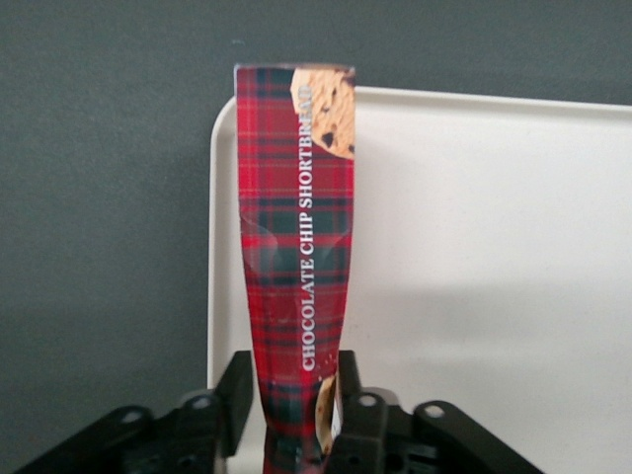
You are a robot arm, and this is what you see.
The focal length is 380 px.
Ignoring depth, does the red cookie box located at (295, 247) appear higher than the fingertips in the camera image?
Yes
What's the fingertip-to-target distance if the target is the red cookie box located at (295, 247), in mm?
Roughly 67 mm
